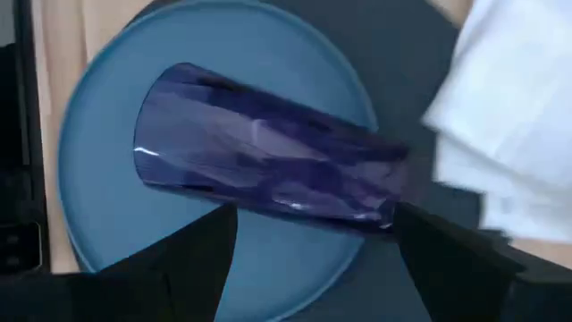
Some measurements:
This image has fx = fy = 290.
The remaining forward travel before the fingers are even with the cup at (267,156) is 3 inches.
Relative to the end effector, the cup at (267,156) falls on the left.
